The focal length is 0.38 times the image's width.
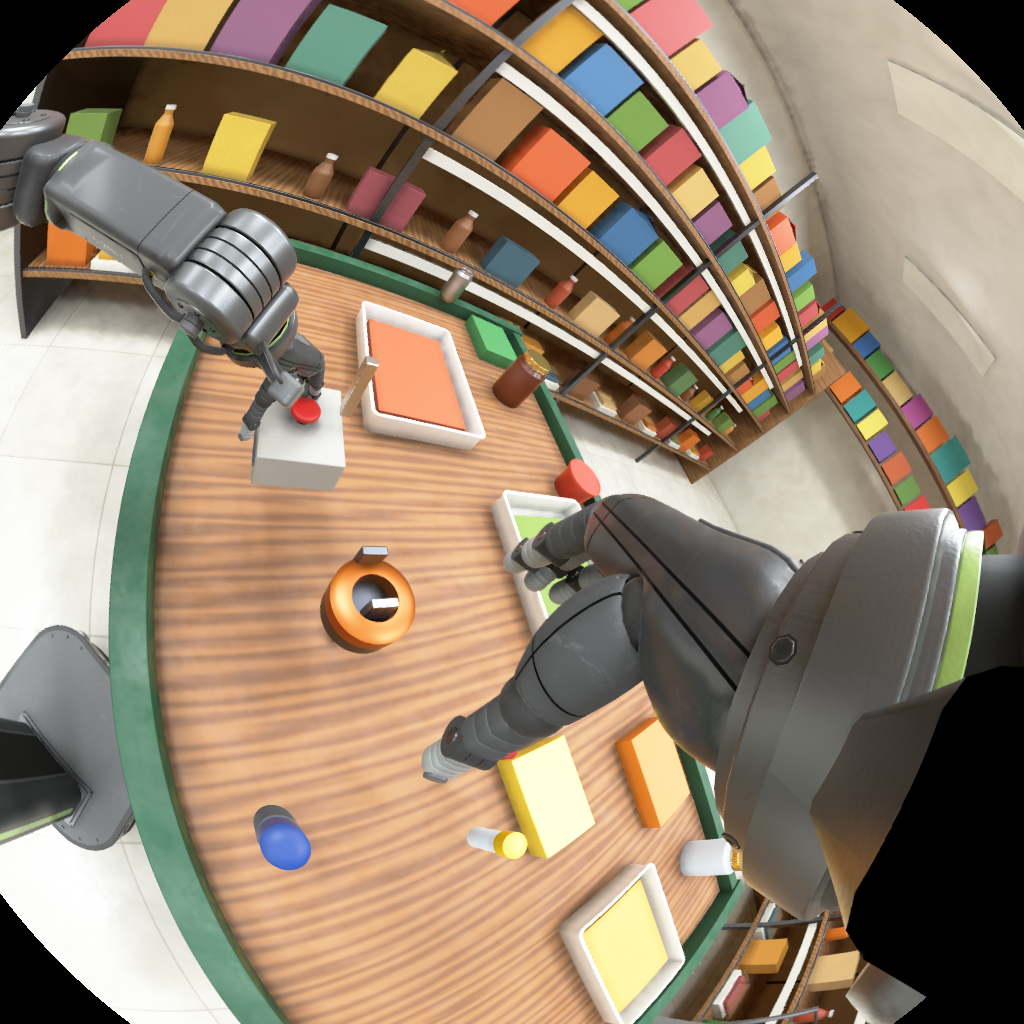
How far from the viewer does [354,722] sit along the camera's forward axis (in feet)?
1.368

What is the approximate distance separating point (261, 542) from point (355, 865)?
17.64 inches

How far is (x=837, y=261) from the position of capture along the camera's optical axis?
3.075m

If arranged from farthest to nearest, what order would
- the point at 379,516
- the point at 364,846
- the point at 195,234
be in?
the point at 379,516 → the point at 364,846 → the point at 195,234

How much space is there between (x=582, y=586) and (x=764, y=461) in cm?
637.3

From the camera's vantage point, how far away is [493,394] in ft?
3.488

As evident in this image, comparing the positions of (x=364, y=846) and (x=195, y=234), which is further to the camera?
(x=364, y=846)

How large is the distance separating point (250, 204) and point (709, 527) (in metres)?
2.479

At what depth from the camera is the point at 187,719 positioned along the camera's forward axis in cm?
28.1

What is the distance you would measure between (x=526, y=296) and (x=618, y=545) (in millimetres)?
1895

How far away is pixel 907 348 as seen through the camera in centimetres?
274.6

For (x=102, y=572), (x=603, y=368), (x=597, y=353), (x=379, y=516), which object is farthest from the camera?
(x=603, y=368)

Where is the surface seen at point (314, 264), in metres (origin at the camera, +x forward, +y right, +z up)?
(0.837, -0.562, 0.705)

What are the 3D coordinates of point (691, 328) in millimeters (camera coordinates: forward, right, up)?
(2213, 1218, 1245)

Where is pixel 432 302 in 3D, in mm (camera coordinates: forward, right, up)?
(1110, -259, 683)

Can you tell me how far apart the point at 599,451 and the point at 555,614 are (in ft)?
10.902

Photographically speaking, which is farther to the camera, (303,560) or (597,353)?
(597,353)

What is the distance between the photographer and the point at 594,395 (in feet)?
9.102

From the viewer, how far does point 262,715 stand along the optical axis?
0.346 metres

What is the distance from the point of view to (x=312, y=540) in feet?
1.686

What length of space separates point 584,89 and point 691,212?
2.897 feet

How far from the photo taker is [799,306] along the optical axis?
7.073 ft

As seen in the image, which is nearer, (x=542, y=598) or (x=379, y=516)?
(x=379, y=516)
